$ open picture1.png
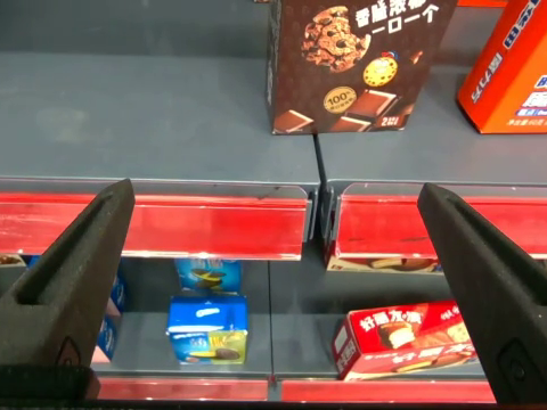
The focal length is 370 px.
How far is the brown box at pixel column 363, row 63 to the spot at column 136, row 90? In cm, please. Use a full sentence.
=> The spot at column 136, row 90 lies at a distance from the brown box at pixel column 363, row 63 of about 16 centimeters.
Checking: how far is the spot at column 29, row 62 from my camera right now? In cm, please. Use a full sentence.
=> In camera coordinates, the spot at column 29, row 62 has a depth of 29 centimeters.
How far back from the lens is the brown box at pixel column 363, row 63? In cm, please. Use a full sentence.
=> The camera sees the brown box at pixel column 363, row 63 at a depth of 21 centimeters.
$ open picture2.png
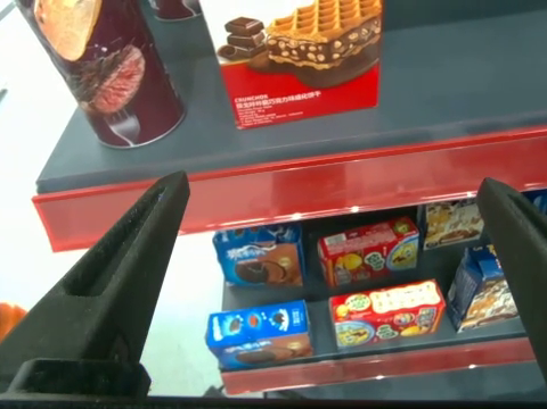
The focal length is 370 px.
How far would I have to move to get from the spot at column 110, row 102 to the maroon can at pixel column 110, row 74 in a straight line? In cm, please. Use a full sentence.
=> Going straight from the spot at column 110, row 102 to the maroon can at pixel column 110, row 74 covers 2 centimeters.
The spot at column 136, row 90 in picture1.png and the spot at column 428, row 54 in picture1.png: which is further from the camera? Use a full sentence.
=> Of the spot at column 136, row 90 in picture1.png and the spot at column 428, row 54 in picture1.png, the one farther from the camera is the spot at column 136, row 90 in picture1.png.
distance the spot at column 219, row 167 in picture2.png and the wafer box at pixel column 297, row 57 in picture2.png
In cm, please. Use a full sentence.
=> The wafer box at pixel column 297, row 57 in picture2.png lies at a distance from the spot at column 219, row 167 in picture2.png of about 8 centimeters.
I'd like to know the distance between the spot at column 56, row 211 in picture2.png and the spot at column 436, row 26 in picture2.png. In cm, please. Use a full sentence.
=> The segment joining the spot at column 56, row 211 in picture2.png and the spot at column 436, row 26 in picture2.png has a length of 32 centimeters.
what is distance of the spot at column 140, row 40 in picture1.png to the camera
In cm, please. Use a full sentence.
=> The depth of the spot at column 140, row 40 in picture1.png is 32 centimeters.
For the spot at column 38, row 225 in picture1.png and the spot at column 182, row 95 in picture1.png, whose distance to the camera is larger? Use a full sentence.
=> Of the pair the spot at column 38, row 225 in picture1.png and the spot at column 182, row 95 in picture1.png, the one farther out is the spot at column 182, row 95 in picture1.png.
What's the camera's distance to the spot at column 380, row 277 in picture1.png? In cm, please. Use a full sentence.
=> The distance between the lens and the spot at column 380, row 277 in picture1.png is 66 centimeters.
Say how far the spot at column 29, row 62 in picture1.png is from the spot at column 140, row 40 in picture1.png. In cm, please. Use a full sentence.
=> The distance of the spot at column 29, row 62 in picture1.png from the spot at column 140, row 40 in picture1.png is about 9 centimeters.
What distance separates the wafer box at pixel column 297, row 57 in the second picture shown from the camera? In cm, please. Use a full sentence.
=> Measured from the camera, the wafer box at pixel column 297, row 57 in the second picture shown is 22 centimeters away.
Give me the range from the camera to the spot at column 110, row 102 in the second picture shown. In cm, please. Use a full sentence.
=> The spot at column 110, row 102 in the second picture shown is at a depth of 24 centimeters.
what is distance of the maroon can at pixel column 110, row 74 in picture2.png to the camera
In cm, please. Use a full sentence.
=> The maroon can at pixel column 110, row 74 in picture2.png appears at a camera distance of 23 centimeters.
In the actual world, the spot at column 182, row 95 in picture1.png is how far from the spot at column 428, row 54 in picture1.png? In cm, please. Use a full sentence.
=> The real-world distance between the spot at column 182, row 95 in picture1.png and the spot at column 428, row 54 in picture1.png is approximately 17 centimeters.
